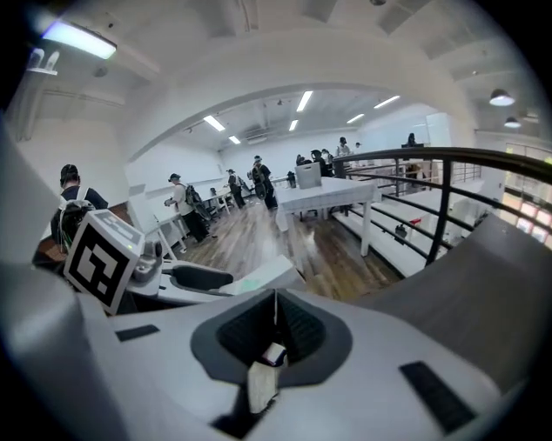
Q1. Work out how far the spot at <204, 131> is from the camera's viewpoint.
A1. Approx. 155.2 in

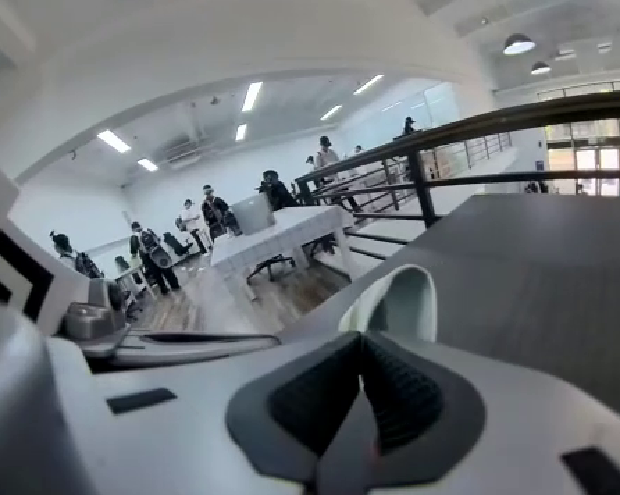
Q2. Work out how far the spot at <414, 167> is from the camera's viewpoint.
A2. Approx. 33.8 in

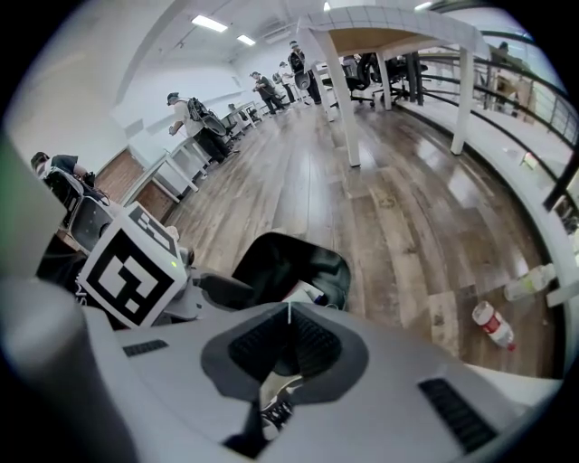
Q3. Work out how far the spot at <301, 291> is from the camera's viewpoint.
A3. Approx. 15.1 in

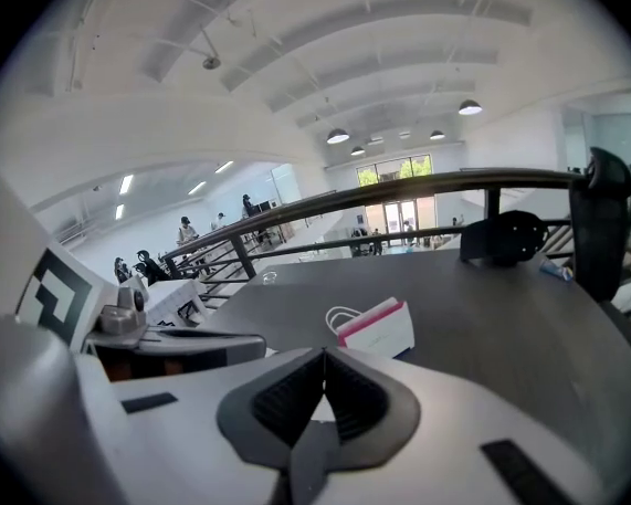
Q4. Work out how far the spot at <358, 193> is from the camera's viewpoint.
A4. Approx. 26.3 in

